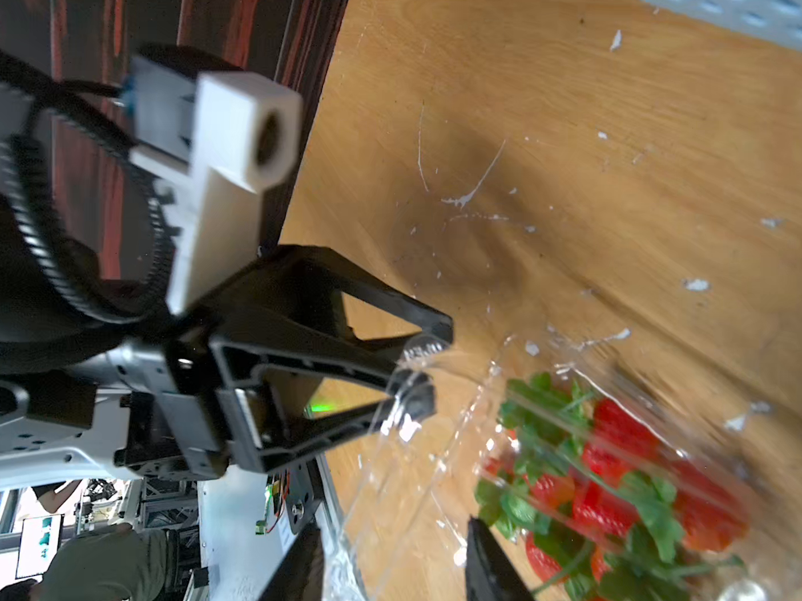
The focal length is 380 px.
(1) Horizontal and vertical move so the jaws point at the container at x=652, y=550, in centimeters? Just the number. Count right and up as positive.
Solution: [+8, -2]
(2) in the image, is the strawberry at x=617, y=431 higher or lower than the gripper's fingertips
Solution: higher
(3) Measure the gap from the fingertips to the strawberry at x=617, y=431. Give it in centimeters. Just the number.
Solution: 10
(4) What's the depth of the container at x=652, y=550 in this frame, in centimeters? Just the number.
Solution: 12
